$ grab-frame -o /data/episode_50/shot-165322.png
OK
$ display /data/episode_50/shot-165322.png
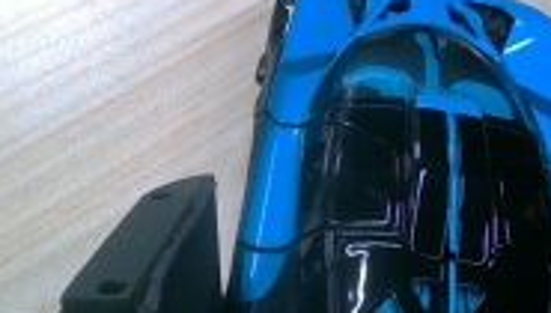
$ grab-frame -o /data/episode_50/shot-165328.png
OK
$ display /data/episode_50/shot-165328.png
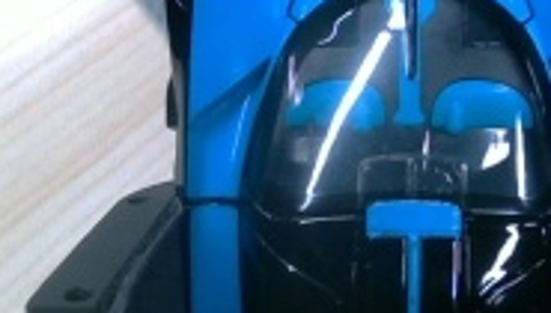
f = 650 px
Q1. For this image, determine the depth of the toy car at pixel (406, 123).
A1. About 7.6 centimeters

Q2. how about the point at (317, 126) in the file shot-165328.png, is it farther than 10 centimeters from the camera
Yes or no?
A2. No

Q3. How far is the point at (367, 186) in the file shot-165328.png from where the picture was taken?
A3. About 7.4 centimeters

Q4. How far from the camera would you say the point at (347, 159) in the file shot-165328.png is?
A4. About 7.6 centimeters

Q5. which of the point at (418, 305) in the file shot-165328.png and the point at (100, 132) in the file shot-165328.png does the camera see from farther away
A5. The point at (100, 132) in the file shot-165328.png

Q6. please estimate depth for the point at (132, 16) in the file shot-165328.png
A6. About 23.0 centimeters

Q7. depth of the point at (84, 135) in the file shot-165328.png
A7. About 20.6 centimeters

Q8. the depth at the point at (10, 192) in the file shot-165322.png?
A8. About 13.1 centimeters

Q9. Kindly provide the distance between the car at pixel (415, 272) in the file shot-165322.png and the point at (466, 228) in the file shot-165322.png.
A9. About 1.0 centimeters

